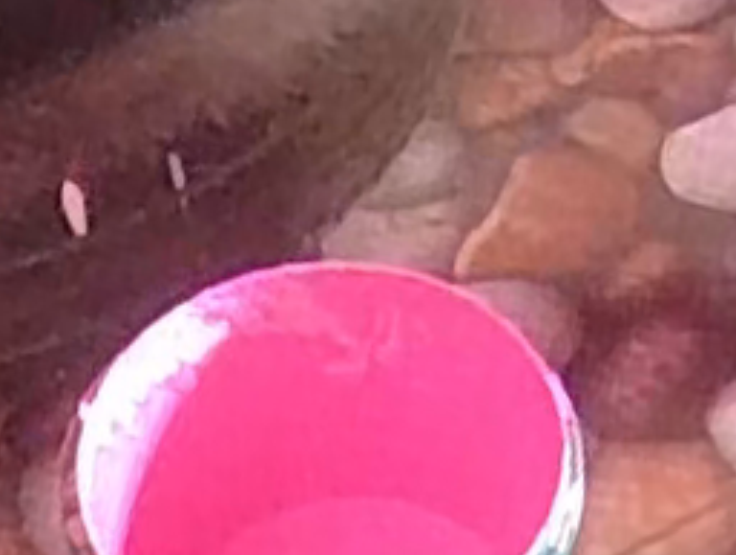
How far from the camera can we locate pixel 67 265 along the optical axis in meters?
0.733

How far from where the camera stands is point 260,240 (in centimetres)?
77.5

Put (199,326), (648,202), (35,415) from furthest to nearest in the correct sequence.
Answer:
1. (648,202)
2. (35,415)
3. (199,326)

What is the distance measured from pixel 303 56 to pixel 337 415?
0.156m

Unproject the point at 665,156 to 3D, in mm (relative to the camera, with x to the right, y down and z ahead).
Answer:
(146, -59, 889)

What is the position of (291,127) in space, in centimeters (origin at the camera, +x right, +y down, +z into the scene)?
(-3.2, -6.2, 76.9)

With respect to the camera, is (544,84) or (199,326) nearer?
(199,326)

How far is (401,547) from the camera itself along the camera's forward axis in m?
0.745

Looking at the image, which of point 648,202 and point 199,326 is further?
point 648,202

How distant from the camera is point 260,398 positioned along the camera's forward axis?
696mm

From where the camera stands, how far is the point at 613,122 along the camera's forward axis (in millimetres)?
905

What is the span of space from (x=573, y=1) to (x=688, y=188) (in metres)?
0.141

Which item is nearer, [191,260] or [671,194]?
[191,260]

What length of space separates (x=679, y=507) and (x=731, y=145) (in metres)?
0.221

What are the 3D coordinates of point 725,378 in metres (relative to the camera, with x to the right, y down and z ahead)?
(0.159, 0.045, 0.802)

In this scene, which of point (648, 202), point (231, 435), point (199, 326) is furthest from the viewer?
point (648, 202)

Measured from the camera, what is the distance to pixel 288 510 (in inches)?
29.15

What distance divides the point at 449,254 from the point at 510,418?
0.191 m

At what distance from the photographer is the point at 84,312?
754 mm

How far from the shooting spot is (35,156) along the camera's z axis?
0.690 metres

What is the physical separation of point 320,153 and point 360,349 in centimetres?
14.5

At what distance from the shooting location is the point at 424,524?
2.417 ft

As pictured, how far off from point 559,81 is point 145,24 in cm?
31.0
